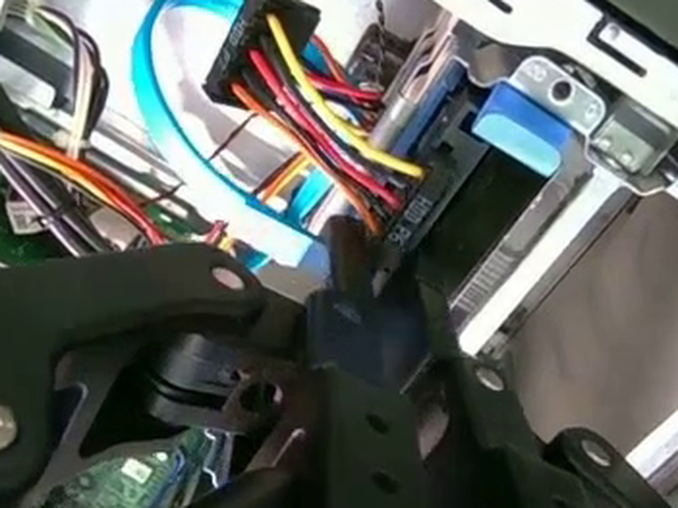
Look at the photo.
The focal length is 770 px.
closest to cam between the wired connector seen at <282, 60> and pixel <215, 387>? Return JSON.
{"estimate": "pixel <215, 387>"}
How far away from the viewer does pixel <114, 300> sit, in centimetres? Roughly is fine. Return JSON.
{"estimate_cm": 10}
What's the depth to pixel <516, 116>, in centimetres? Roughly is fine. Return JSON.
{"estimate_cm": 14}
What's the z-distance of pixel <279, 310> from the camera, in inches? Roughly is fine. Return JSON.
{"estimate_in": 5}
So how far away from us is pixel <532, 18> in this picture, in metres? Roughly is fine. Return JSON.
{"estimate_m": 0.12}
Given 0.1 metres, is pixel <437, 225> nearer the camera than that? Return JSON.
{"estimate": false}
